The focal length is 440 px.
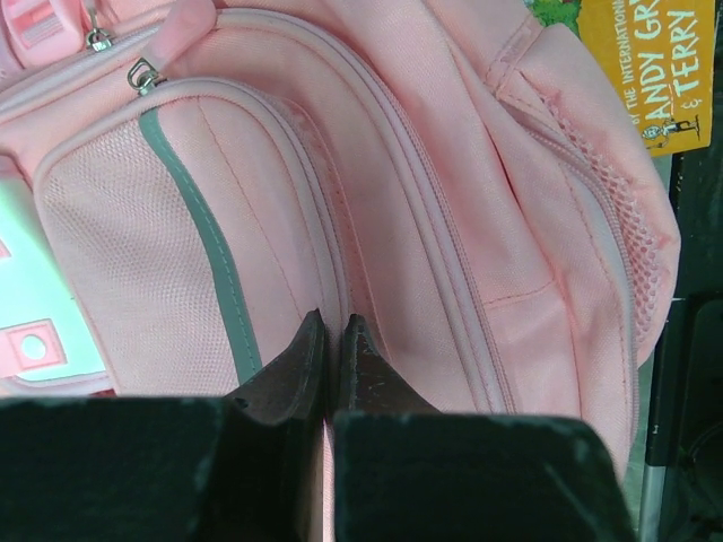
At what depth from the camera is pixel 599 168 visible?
153 mm

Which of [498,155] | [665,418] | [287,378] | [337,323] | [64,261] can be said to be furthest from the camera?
[665,418]

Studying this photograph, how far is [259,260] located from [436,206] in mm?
62

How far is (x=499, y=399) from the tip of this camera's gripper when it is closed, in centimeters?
5.9

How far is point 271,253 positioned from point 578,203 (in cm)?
10.7

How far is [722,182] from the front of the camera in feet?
0.727

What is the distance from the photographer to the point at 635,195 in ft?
0.501

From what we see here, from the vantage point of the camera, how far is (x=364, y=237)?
0.149 m

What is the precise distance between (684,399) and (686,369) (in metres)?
0.019

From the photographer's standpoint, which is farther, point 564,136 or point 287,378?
point 564,136

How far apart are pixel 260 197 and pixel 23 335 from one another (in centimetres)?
16.5

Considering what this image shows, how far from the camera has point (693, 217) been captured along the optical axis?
0.752 feet

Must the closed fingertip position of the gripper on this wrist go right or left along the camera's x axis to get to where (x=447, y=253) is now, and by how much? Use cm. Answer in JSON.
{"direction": "right", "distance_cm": 3.4}

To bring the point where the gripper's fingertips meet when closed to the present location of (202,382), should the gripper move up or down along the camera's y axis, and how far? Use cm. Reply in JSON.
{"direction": "down", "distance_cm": 2.5}

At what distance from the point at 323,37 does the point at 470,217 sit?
0.258 feet

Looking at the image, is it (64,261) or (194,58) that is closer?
(194,58)

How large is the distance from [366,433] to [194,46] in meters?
0.167

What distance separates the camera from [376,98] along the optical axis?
14.4 centimetres

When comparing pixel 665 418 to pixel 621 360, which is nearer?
pixel 621 360

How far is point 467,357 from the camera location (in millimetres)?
147

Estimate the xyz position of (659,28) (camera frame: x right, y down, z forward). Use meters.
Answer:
(0.128, -0.105, 0.187)

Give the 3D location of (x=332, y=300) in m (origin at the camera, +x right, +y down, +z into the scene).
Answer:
(-0.009, 0.008, 0.139)

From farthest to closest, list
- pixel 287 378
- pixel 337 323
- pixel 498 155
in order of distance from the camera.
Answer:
1. pixel 498 155
2. pixel 337 323
3. pixel 287 378

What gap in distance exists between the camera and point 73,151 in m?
0.168

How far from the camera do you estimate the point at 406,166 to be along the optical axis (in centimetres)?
14.2

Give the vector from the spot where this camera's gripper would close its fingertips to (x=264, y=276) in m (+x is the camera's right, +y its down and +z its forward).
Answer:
(-0.027, -0.017, 0.002)

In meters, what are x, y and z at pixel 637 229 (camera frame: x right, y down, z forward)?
(0.098, -0.016, 0.155)
